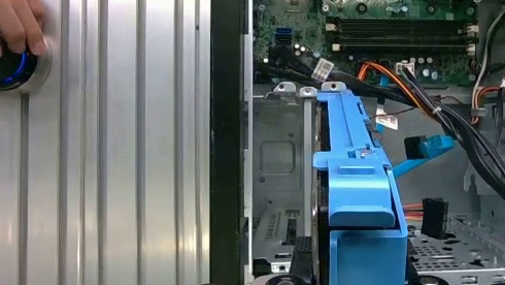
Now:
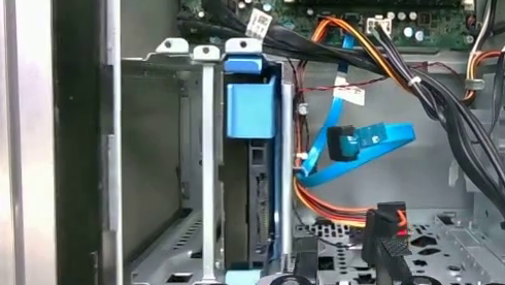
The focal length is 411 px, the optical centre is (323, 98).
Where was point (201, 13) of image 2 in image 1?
[266, 59]
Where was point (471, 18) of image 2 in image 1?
[473, 61]
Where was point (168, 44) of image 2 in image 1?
[281, 86]
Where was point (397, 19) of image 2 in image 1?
[417, 62]
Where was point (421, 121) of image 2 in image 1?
hidden
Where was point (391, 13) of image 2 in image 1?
[412, 59]
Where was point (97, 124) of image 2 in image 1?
[238, 142]
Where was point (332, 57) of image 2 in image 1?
[374, 93]
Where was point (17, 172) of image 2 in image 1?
[104, 191]
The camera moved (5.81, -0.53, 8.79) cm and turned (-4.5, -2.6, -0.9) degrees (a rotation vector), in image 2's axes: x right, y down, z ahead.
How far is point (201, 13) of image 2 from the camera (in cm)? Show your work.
In image 1: (266, 59)
Lens distortion: small
Without the rotation = (266, 59) rotated by (4.5, 2.6, 0.9) degrees = (285, 26)
Disparity in x = 285 - 201 = 84 px
Pixels from centre = 285 - 323 = -38 px
Depth = (focal length × move right - pixels from centre × move ahead) / disparity = (411 × 5.81 - (-38) × 8.79) / 84 = (2387.91 - (-334.02)) / 84 = 2721.93 / 84 = 32.4 cm
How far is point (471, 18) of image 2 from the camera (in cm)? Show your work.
In image 1: (473, 61)
Lens distortion: small
Without the rotation = (473, 61) rotated by (4.5, 2.6, 0.9) degrees = (497, 30)
Disparity in x = 497 - 471 = 26 px
Pixels from centre = 497 - 323 = 174 px
Depth = (focal length × move right - pixels from centre × move ahead) / disparity = (411 × 5.81 - 174 × 8.79) / 26 = (2387.91 - 1529.46) / 26 = 858.45 / 26 = 33.0 cm
